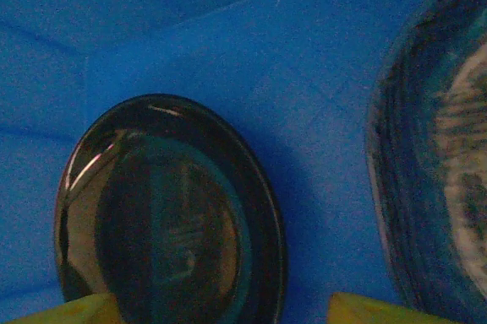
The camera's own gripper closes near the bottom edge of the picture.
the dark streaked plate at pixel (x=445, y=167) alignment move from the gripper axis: right 7.1 centimetres, up 3.2 centimetres
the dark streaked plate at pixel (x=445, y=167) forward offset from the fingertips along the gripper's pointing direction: 2.9 centimetres
